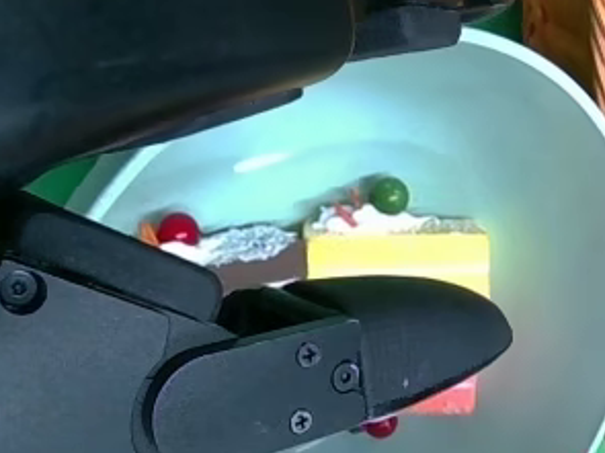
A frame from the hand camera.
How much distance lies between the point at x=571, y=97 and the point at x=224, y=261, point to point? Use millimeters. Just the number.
134
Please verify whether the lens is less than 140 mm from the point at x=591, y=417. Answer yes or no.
no
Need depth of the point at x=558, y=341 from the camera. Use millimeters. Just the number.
289
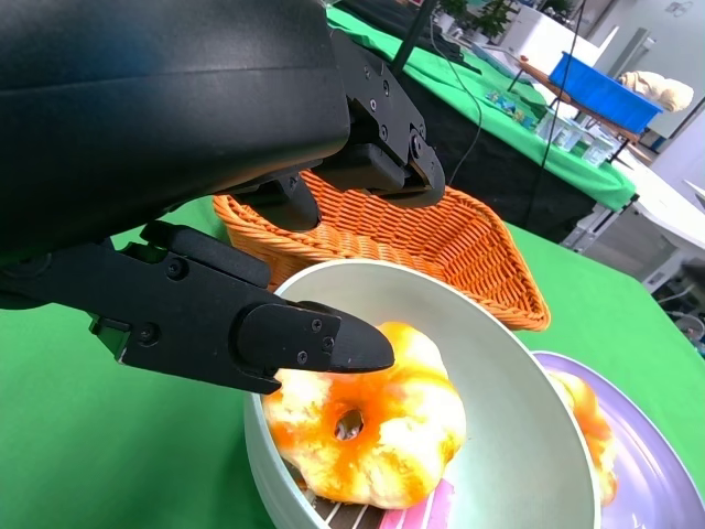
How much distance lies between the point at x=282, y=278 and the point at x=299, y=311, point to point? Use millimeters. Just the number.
220
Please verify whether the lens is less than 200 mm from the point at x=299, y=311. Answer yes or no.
yes
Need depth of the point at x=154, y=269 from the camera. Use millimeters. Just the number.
94
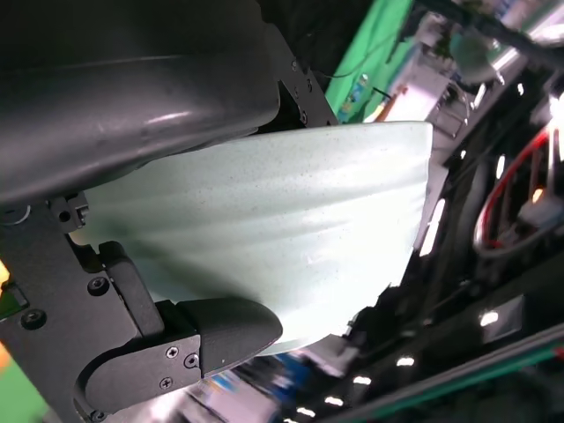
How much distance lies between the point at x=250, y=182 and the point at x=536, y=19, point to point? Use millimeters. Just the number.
1377
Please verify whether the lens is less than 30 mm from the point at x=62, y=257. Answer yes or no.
no
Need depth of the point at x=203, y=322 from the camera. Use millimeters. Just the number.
78
